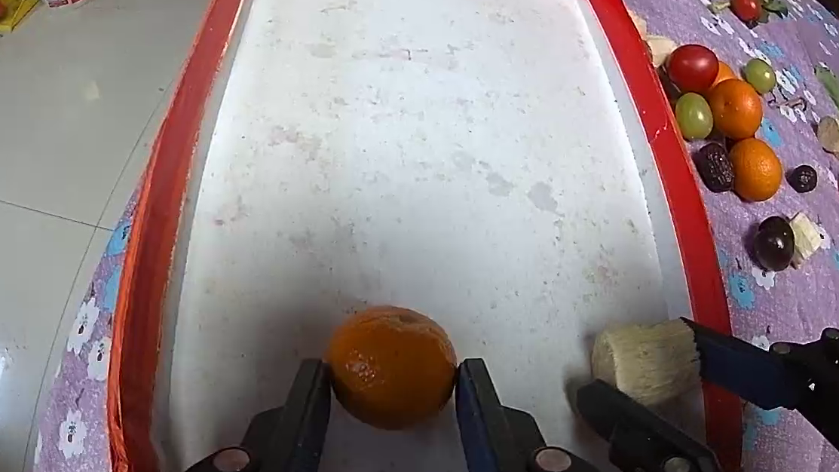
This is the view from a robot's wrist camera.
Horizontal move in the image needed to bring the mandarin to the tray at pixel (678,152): right.
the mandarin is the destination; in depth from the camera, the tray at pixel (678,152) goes closer
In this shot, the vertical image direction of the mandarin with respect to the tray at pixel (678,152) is down.
